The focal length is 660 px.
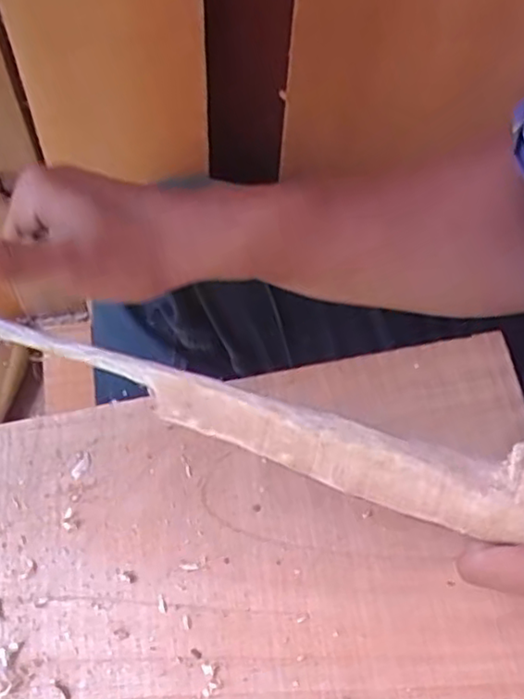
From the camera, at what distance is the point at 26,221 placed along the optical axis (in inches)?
12.91

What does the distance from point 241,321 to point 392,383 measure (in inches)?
4.02

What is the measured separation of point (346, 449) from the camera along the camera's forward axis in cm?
29.1

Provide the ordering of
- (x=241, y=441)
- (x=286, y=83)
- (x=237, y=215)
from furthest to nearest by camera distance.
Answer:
(x=286, y=83), (x=237, y=215), (x=241, y=441)

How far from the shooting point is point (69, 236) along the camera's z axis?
0.311 metres

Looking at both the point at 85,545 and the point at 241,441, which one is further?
the point at 85,545

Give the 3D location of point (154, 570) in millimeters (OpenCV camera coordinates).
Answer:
(-61, 125, 355)

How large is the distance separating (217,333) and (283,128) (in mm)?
155

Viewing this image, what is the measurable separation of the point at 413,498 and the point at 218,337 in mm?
185

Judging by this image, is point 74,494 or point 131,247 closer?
point 131,247

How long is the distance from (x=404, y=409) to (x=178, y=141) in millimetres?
267

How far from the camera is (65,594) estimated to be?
35.4 centimetres

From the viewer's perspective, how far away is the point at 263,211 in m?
0.334

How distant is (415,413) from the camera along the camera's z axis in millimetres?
385

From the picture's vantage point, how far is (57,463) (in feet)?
1.309

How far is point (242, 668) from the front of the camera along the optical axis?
0.322 meters

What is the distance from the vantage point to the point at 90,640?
13.36 inches

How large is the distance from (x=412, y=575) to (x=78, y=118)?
14.37 inches

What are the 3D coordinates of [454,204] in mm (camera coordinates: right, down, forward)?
(95, -69, 351)

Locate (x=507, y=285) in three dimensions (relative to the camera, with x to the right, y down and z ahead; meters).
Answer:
(0.132, -0.031, 0.373)

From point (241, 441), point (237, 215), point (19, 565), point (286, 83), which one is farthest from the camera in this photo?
point (286, 83)

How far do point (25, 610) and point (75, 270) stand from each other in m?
0.193
